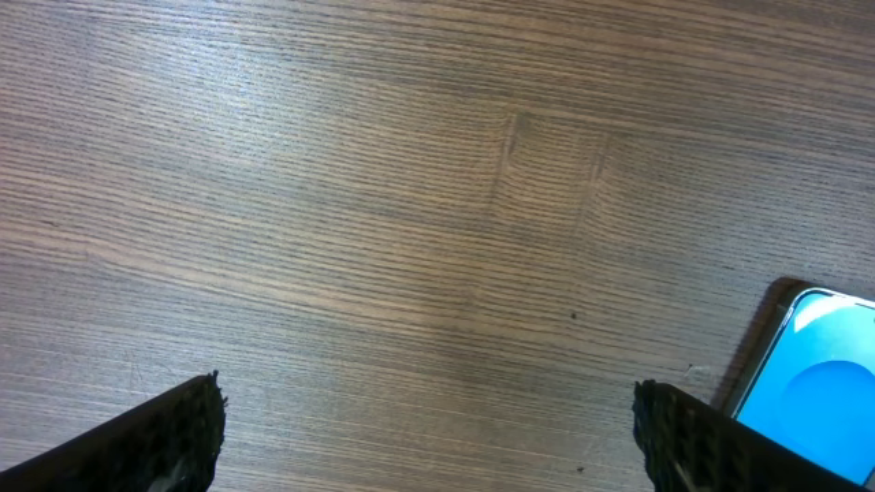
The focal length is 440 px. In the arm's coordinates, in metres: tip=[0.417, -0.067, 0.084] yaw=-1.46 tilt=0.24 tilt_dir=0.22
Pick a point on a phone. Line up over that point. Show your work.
Phone: pixel (803, 401)
Where the gripper would land: (442, 277)
Gap right in the picture ≈ 0.157 m
Gap up in the picture ≈ -0.051 m
Picture right, in the arm's axes = (cos(yaw), sin(yaw)) = (cos(-1.46), sin(-1.46)) = (0.111, -0.994)
Picture up, in the arm's axes = (-sin(yaw), cos(yaw)) = (0.994, 0.111)
Move = gap right × picture right + gap up × picture up = 0.157 × (0.111, -0.994) + (-0.051) × (0.994, 0.111) = (-0.033, -0.162) m
Goal = tip + move = (0.417, -0.067) + (-0.033, -0.162) = (0.384, -0.229) m
Length of the move = √((-0.033)² + (-0.162)²) = 0.165 m
Lined up before moving (within 0.02 m)? 0.165 ≥ 0.02, so no
